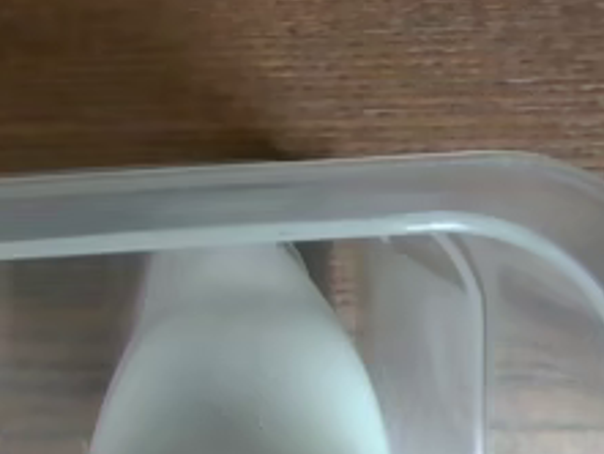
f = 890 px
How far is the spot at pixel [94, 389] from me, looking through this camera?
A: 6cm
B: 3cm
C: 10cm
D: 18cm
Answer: D
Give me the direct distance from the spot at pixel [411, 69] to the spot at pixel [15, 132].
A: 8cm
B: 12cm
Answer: A
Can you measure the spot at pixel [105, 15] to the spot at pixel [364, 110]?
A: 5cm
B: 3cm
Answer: A
